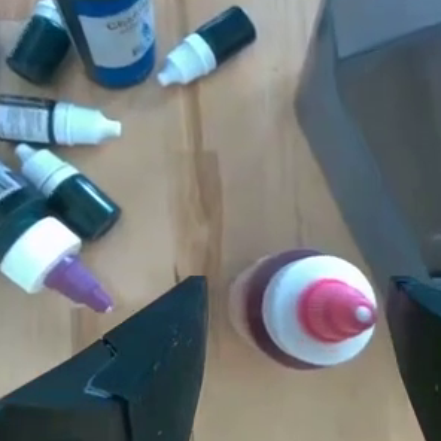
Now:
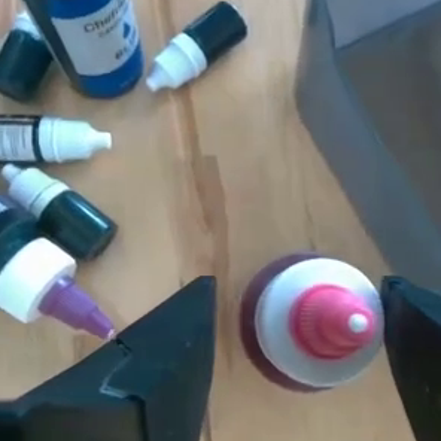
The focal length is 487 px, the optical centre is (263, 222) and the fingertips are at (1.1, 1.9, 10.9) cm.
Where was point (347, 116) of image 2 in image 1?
[343, 129]
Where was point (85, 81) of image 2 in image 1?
[101, 72]
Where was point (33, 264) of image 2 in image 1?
[42, 241]
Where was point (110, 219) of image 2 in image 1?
[115, 204]
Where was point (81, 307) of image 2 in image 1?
[83, 284]
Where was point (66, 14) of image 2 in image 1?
[92, 13]
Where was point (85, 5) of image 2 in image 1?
[111, 6]
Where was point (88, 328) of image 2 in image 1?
[88, 303]
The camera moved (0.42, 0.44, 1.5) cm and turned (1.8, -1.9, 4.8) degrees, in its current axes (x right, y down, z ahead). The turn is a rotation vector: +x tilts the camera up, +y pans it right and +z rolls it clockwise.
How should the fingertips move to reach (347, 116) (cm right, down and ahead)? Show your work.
Match in image 1: (343, 129)
Lens distortion: small
Corrected for the turn = (343, 129) rotated by (-1.8, 1.9, -4.8) degrees = (352, 137)
Parallax in y = 137 - 116 = 21 px
Pixels from centre = 137 - 222 = -85 px
Depth = (focal length * move down - pixels from centre * move ahead) / parallax = (487 * 0.44 - (-85) * 1.5) / 21 = (214.28 - (-127.5)) / 21 = 341.78 / 21 = 16.3 cm
Right of the camera = (x - centre x) * depth / focal length = (347 - 263) * 16.3 / 487 = 2.8 cm
Down from the camera = (y - centre y) * depth / focal length = (116 - 222) * 16.3 / 487 = -3.5 cm
Offset = (right, down, depth) - fingertips = (2.8, -3.5, 16.3) - (1.1, 1.9, 10.9) = (1.7, -5.4, 5.4) cm
Would the fingertips close on that exact spot? no
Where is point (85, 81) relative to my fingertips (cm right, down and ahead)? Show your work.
Match in image 1: (101, 72)
Lens distortion: small
Corrected for the turn = (101, 72) rotated by (-1.8, 1.9, -4.8) degrees = (109, 103)
Parallax in x = 109 - 85 = 24 px
Pixels from centre = 109 - 263 = -154 px
Depth = (focal length * move right - pixels from centre * move ahead) / parallax = (487 * 0.42 - (-154) * 1.5) / 24 = (204.54 - (-231)) / 24 = 435.54 / 24 = 18.1 cm
Right of the camera = (x - centre x) * depth / focal length = (85 - 263) * 18.1 / 487 = -6.6 cm
Down from the camera = (y - centre y) * depth / focal length = (81 - 222) * 18.1 / 487 = -5.2 cm
Offset = (right, down, depth) - fingertips = (-6.6, -5.2, 18.1) - (1.1, 1.9, 10.9) = (-7.7, -7.1, 7.2) cm
Would the fingertips close on that exact spot? no
